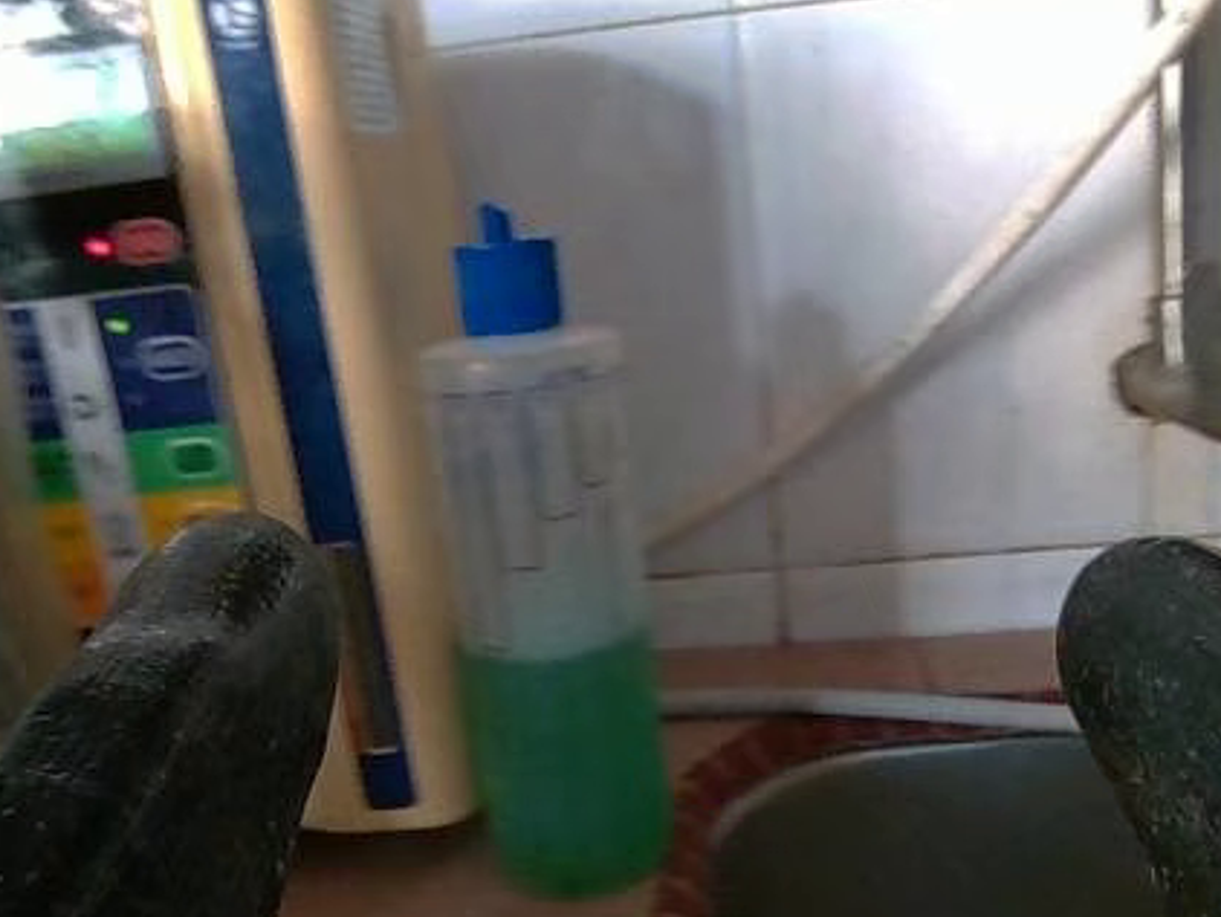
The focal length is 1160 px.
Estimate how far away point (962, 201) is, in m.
0.465
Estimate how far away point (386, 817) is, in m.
0.358
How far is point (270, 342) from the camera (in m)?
0.316
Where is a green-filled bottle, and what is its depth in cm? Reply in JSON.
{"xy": [522, 391], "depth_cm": 31.1}
